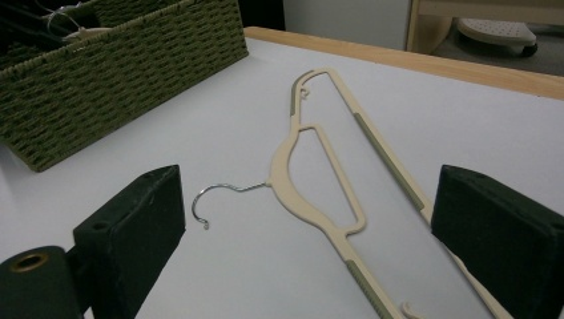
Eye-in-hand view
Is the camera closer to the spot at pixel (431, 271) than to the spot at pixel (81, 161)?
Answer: yes
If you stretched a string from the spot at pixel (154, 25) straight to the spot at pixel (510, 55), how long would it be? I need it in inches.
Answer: ~71.7 inches
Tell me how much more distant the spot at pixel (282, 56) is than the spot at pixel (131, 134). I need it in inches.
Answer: ~4.2 inches
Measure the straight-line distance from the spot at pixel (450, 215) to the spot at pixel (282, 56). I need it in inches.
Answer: ~18.4 inches
